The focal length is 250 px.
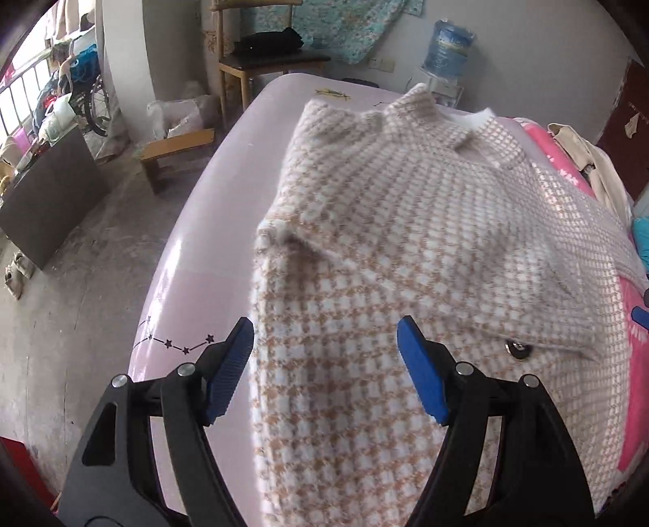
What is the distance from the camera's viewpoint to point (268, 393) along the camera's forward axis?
0.378 ft

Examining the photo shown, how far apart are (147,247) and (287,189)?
2.655 feet

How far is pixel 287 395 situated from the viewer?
0.12 metres

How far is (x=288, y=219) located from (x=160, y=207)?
0.92 metres

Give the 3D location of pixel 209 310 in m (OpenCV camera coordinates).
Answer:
(-0.076, 0.033, 0.147)

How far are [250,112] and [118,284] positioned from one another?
73.9 centimetres

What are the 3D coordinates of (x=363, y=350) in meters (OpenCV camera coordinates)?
(0.021, 0.053, 0.137)

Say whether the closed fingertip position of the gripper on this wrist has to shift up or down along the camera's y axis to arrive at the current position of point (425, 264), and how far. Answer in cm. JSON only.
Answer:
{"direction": "up", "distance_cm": 3.1}

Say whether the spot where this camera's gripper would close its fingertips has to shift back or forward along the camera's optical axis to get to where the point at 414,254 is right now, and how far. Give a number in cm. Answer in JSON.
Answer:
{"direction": "forward", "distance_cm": 2.2}

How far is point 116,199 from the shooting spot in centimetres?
81.4

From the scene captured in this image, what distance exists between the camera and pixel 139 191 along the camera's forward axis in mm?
848

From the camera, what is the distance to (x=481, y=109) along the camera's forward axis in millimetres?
1422

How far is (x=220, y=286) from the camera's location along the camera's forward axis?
157 millimetres

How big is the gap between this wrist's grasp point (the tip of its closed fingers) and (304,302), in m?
0.02

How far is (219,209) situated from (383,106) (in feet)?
1.09

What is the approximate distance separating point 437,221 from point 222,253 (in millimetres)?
162

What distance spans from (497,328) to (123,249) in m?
1.03

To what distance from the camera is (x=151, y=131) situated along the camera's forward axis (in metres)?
1.00

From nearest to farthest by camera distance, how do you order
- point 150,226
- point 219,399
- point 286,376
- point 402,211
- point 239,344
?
point 219,399
point 239,344
point 286,376
point 402,211
point 150,226

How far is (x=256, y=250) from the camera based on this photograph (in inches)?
6.21

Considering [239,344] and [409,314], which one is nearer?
[239,344]

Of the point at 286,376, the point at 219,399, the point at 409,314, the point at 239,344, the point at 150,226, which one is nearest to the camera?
the point at 219,399

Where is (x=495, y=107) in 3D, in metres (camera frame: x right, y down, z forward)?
(1.342, -1.207, 1.379)

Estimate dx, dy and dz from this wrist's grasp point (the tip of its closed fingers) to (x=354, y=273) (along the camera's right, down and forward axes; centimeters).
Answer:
(1.9, -2.5, 3.2)

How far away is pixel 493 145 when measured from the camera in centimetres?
31.6

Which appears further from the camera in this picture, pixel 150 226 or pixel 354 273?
pixel 150 226

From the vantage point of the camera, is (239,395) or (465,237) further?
(465,237)
